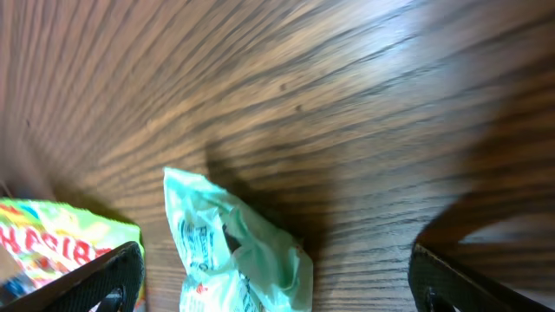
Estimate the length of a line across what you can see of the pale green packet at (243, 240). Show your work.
Real span ≈ 5.0 cm
Opposite edges: (174, 240), (294, 240)
Span in the image = 294 - 174 = 120 px
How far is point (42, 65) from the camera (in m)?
0.183
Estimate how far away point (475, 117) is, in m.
0.071
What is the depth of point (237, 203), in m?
0.113
